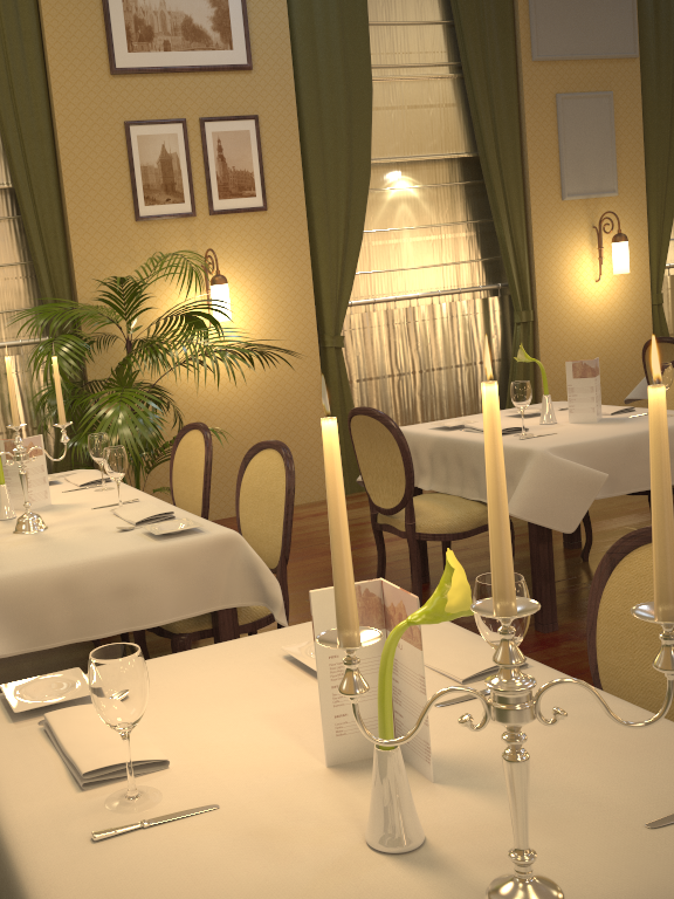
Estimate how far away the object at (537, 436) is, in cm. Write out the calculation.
Edges: (518, 437), (556, 432)
Actual size ≈ 15.7 cm
Apparent size = √((556 - 518)² + (437 - 432)²) = 38 px
Focal length ≈ 1040 px
Depth = focal length × actual size / apparent size = 1040 × 15.7 / 38 = 429.7 cm
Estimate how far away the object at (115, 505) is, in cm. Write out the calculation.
Edges: (92, 508), (139, 500)
Actual size ≈ 17.7 cm
Apparent size = √((139 - 92)² + (508 - 500)²) = 48 px
Depth = focal length × actual size / apparent size = 1040 × 17.7 / 48 = 383.5 cm
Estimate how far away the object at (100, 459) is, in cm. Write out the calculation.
Edges: (102, 432), (101, 485)
Actual size ≈ 21.3 cm
Apparent size = √((102 - 101)² + (485 - 432)²) = 53 px
Depth = focal length × actual size / apparent size = 1040 × 21.3 / 53 = 418.0 cm
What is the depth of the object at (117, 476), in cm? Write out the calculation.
Edges: (113, 445), (120, 505)
Actual size ≈ 21.6 cm
Apparent size = √((120 - 113)² + (505 - 445)²) = 60 px
Depth = focal length × actual size / apparent size = 1040 × 21.6 / 60 = 374.4 cm
